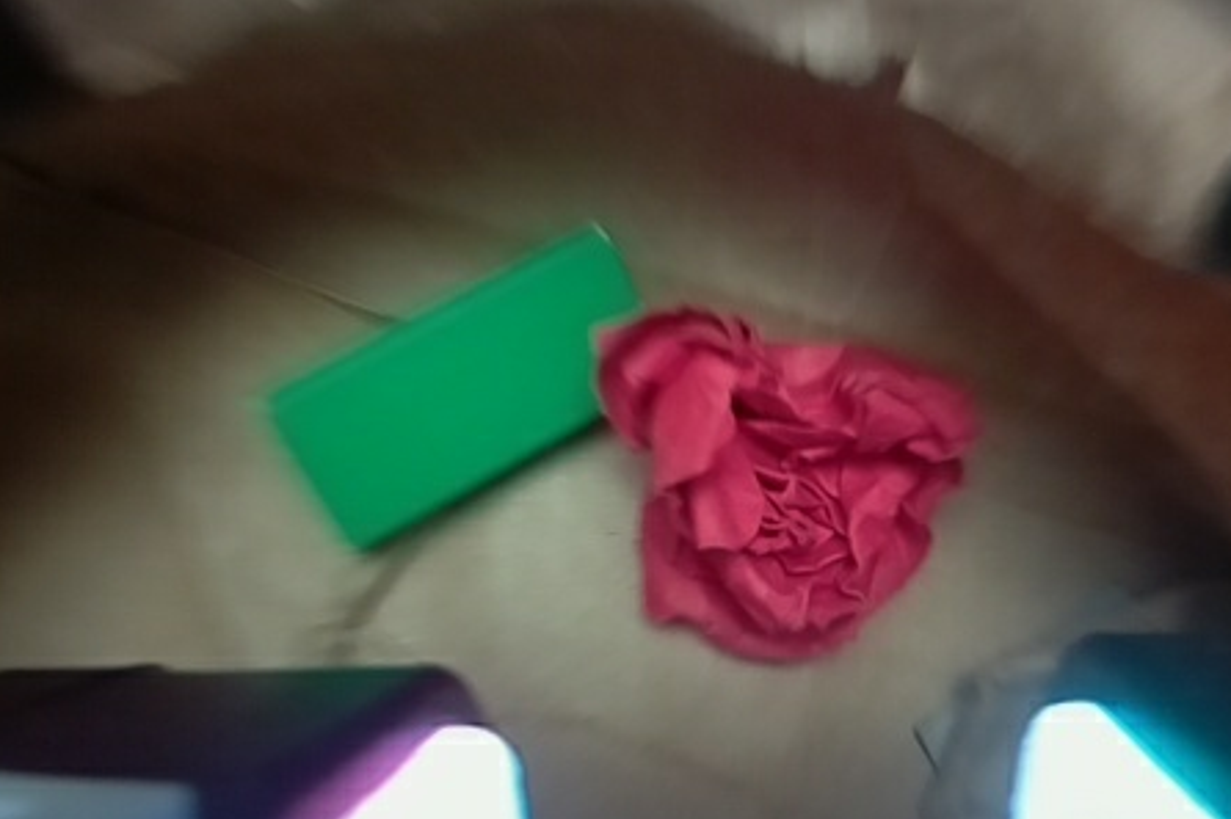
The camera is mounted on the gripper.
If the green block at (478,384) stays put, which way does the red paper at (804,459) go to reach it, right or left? Left
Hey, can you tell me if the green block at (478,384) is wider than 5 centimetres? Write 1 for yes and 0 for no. 0
